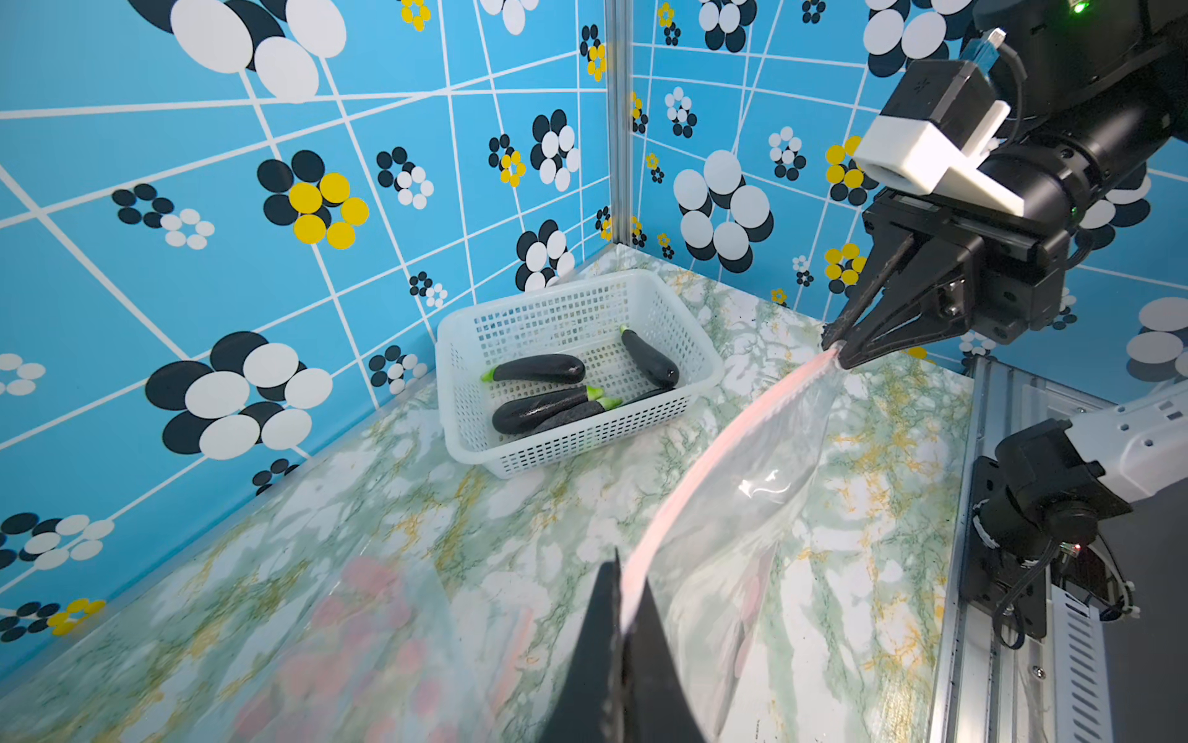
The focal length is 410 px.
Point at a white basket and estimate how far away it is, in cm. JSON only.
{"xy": [567, 318], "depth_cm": 69.0}
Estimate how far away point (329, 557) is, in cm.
47.9
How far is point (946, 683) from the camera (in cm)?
39.2
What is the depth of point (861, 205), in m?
0.706
